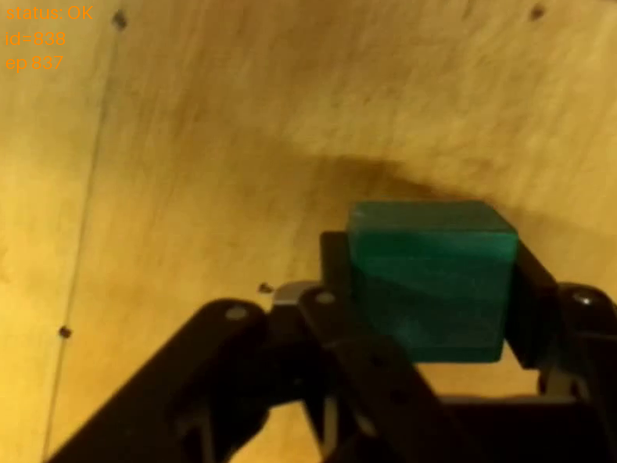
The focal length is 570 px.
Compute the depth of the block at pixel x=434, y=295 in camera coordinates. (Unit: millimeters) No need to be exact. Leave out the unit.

150

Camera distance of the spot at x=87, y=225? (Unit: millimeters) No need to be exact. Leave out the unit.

220

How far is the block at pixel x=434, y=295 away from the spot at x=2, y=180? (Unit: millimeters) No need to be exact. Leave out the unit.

164

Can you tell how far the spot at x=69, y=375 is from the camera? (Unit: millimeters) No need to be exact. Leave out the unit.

243

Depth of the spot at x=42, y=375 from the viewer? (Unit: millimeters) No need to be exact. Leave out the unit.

243

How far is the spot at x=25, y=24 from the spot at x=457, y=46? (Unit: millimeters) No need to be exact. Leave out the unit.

147

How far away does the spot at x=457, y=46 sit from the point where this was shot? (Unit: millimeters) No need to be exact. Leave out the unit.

199

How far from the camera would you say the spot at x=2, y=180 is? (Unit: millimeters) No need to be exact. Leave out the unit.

216

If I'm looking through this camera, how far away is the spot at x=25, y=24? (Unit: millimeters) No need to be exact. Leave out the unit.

198

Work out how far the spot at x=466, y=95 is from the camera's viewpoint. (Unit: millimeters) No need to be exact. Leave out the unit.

204

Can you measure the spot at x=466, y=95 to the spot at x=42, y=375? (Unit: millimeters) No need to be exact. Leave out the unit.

204

